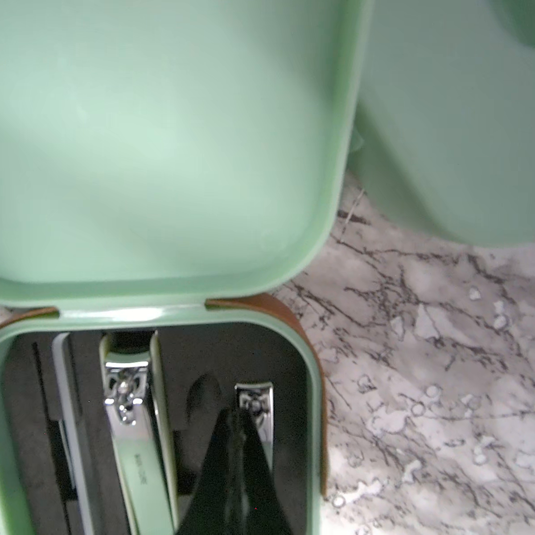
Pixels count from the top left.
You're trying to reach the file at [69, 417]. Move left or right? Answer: Left.
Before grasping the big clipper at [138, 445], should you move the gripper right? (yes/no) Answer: No.
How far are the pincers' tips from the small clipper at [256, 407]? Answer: 9 millimetres.
